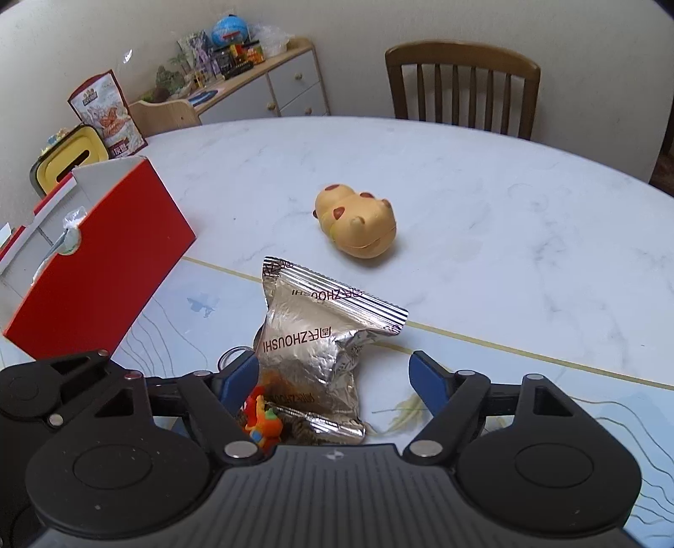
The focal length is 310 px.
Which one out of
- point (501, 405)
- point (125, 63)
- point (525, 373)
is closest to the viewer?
point (501, 405)

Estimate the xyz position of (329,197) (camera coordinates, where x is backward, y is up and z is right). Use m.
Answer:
(-0.243, 0.068, -0.003)

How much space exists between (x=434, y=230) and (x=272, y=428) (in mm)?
200

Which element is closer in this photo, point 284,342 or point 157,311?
point 284,342

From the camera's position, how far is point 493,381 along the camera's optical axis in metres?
0.174

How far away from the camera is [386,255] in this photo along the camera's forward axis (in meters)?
0.254

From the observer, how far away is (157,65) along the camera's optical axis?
0.653 metres

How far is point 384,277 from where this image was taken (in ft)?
0.791

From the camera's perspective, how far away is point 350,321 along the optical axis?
0.172 meters

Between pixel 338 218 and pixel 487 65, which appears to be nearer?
pixel 338 218

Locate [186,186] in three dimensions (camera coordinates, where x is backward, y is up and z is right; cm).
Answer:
(-40.3, 13.8, -20.9)

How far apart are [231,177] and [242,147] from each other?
88 millimetres

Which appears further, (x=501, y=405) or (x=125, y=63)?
(x=125, y=63)

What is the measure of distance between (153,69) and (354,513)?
1.031m

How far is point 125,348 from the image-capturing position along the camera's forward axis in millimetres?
247

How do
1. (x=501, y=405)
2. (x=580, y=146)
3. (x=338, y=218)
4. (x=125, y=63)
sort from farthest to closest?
1. (x=580, y=146)
2. (x=125, y=63)
3. (x=338, y=218)
4. (x=501, y=405)

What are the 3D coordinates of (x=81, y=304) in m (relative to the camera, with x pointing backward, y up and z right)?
(-0.208, -0.019, -0.217)

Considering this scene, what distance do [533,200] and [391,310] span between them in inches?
8.28

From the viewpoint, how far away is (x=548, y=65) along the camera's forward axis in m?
0.603

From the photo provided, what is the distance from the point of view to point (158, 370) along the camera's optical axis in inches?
8.87

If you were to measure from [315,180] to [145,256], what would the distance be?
19.8 centimetres

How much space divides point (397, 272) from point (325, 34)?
102.4 centimetres

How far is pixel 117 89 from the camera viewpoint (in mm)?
473
